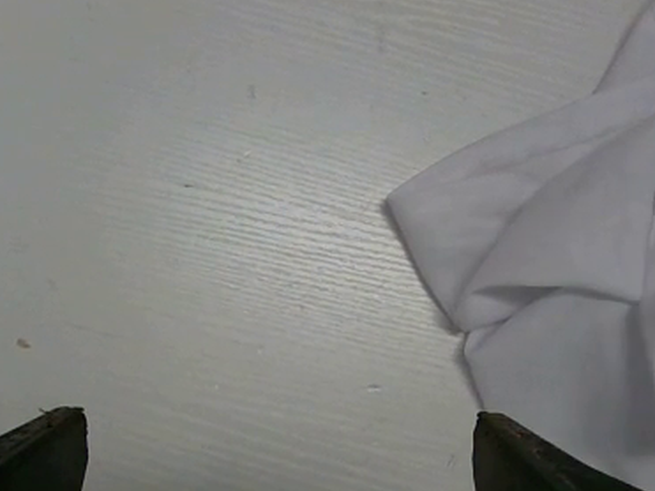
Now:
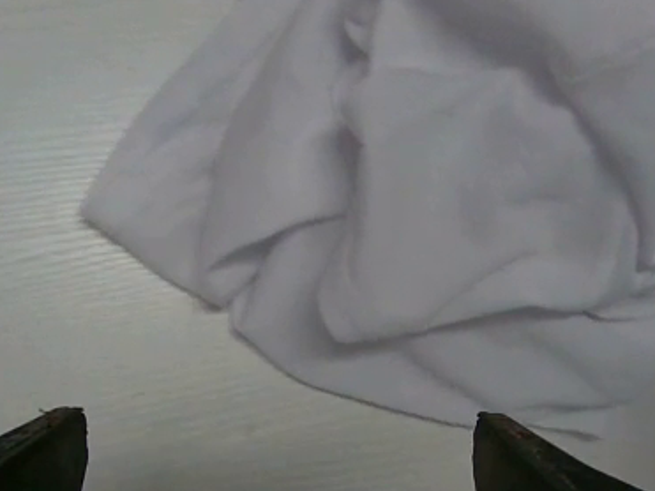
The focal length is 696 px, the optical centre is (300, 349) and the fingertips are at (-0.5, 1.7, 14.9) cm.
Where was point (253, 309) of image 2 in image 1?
[489, 344]
